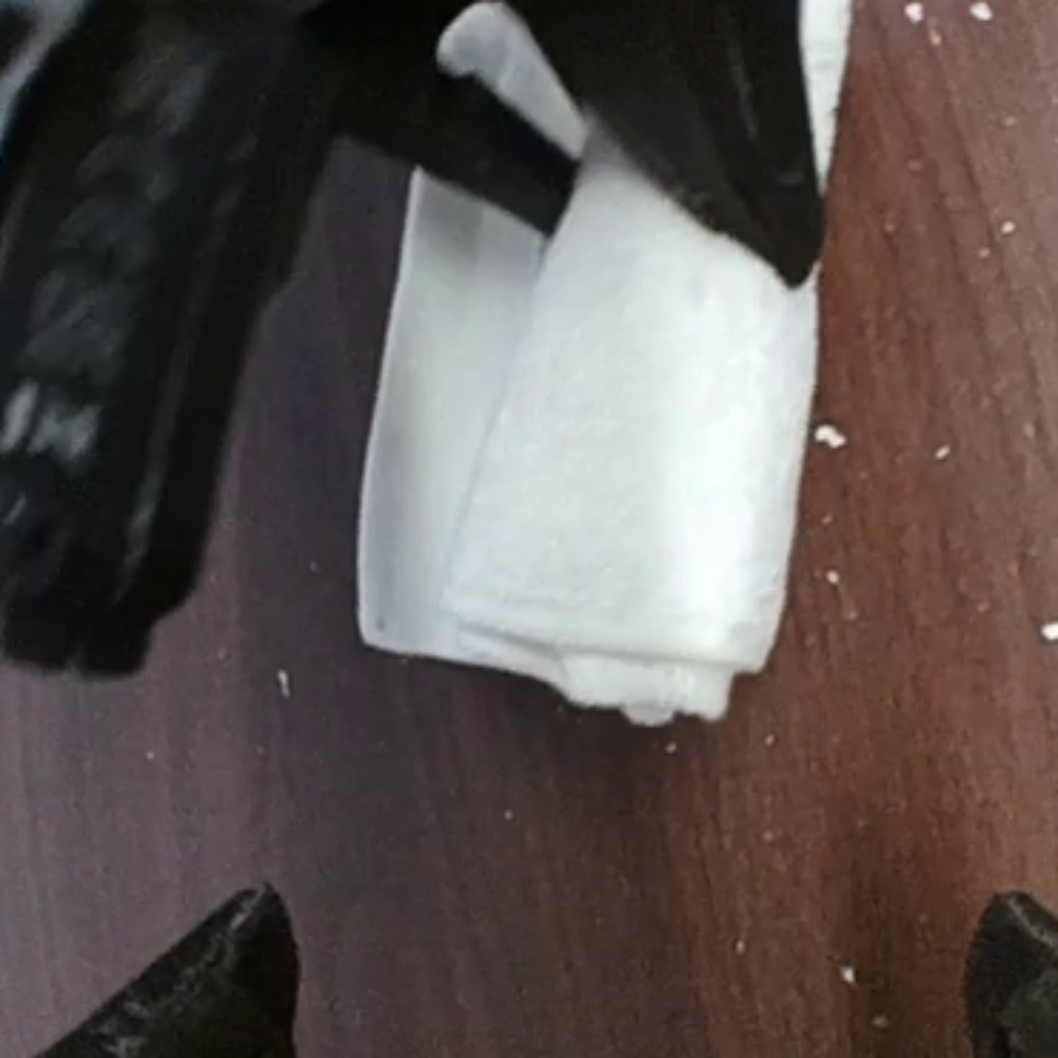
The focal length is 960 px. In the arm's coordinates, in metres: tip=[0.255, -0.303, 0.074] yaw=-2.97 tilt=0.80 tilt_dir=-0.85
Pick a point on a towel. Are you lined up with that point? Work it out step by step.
Towel: pixel (591, 414)
Spot straight below the gripper: (813, 860)
Error right in the image ≈ -0.014 m
Error up in the image ≈ 0.066 m
Image right, in the arm's axes = (cos(yaw), sin(yaw)) = (cos(-2.97), sin(-2.97)) = (-0.985, -0.171)
Image up, in the arm's axes = (-sin(yaw), cos(yaw)) = (0.171, -0.985)
Move = error right * image right + error up * image up = -0.014 * (-0.985, -0.171) + 0.066 * (0.171, -0.985) = (0.025, -0.063) m
New position = tip + move = (0.255, -0.303) + (0.025, -0.063) = (0.280, -0.366) m
Length of the move = sqrt(0.025^2 + (-0.063)^2) = 0.068 m
Lined up (within 0.02 m)? 0.068 >= 0.02, so no
